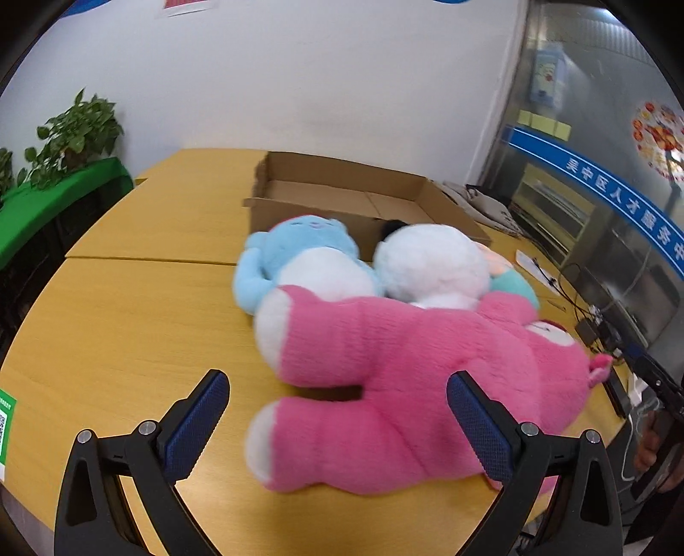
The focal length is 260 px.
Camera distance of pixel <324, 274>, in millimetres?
235 millimetres.

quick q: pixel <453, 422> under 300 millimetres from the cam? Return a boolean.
True

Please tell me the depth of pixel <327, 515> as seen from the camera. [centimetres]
15.1 centimetres.

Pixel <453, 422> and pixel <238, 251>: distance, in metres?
0.358 metres.

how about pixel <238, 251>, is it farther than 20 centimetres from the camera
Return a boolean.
True

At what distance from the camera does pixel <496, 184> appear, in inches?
41.5 inches.

